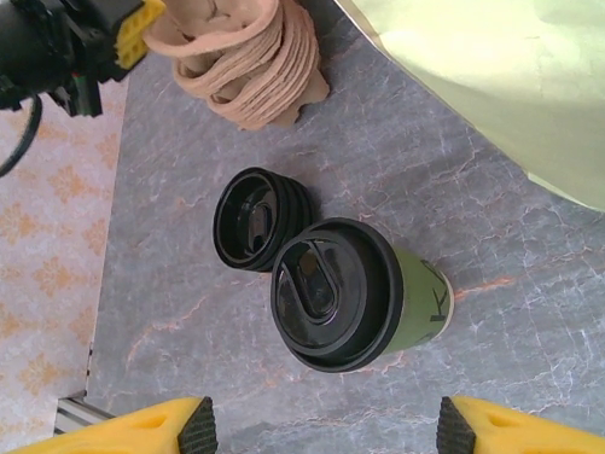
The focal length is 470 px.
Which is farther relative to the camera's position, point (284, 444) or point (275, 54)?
point (284, 444)

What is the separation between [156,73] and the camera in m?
0.676

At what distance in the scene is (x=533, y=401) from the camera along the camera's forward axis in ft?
0.948

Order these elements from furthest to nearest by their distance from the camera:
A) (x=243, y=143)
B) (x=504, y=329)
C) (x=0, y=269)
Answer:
(x=0, y=269)
(x=243, y=143)
(x=504, y=329)

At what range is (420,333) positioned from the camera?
0.293 m

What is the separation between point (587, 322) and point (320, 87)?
280 mm

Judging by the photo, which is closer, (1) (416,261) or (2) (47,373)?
(1) (416,261)

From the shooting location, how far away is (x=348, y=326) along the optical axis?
24.8 centimetres

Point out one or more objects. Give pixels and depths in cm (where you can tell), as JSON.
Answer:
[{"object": "metal frame rail", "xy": [80, 413], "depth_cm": 67.0}, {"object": "pale yellow-green paper bag", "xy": [535, 64]}, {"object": "takeout coffee", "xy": [342, 298], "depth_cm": 25.5}]

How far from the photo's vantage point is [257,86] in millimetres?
382

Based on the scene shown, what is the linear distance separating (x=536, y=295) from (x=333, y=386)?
0.180 meters

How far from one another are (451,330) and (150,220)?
0.429 m

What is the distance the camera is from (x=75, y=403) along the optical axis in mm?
691

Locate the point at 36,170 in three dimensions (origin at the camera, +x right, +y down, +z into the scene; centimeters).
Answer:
(-38.8, -8.2, 70.6)

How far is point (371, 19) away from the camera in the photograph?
0.134m

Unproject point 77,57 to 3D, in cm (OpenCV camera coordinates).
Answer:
(-14.9, -11.3, 32.2)

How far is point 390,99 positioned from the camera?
40.1 centimetres

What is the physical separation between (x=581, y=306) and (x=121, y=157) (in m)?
0.626
